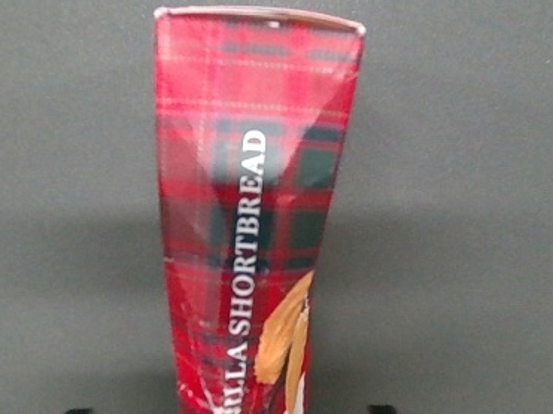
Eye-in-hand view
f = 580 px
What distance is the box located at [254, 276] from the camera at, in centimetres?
11.2cm

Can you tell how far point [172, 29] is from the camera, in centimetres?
10.9cm

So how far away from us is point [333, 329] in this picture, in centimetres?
23.3cm

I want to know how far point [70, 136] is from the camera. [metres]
0.213m

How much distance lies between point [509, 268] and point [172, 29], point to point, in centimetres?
17.7cm

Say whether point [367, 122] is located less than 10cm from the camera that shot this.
no

